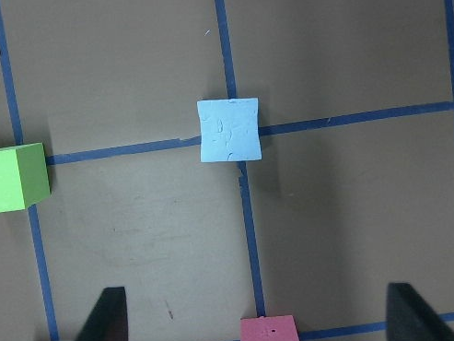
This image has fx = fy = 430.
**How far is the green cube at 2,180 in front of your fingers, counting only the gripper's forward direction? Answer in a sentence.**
The forward distance from the fingertips along the tool axis to the green cube at 2,180 is 26.8 cm.

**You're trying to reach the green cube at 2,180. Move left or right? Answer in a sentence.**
In the photo, the green cube at 2,180 is found to the left of the gripper.

